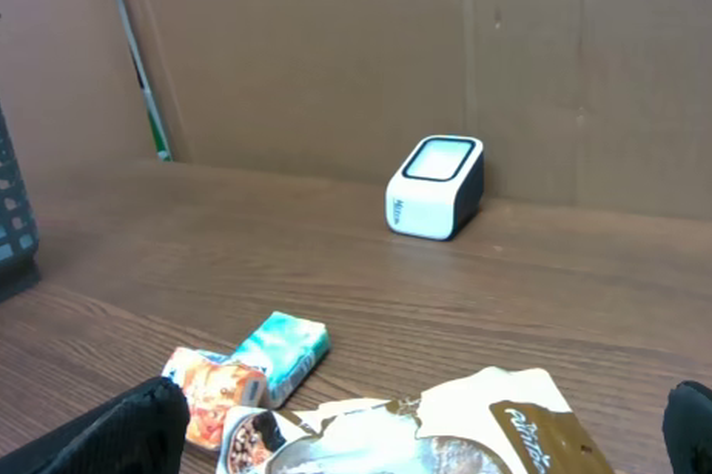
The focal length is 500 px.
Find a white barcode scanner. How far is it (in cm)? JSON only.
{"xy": [435, 191], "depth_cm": 56.0}
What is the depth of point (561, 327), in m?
0.414
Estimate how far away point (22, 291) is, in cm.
54.6
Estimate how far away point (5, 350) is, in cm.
44.7
